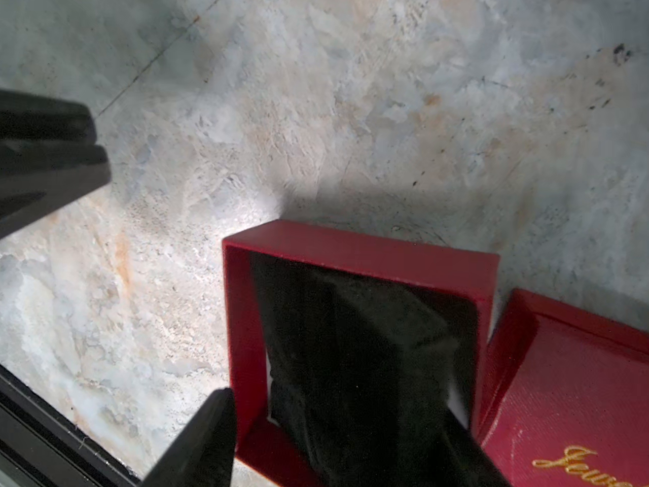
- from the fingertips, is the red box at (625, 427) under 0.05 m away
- No
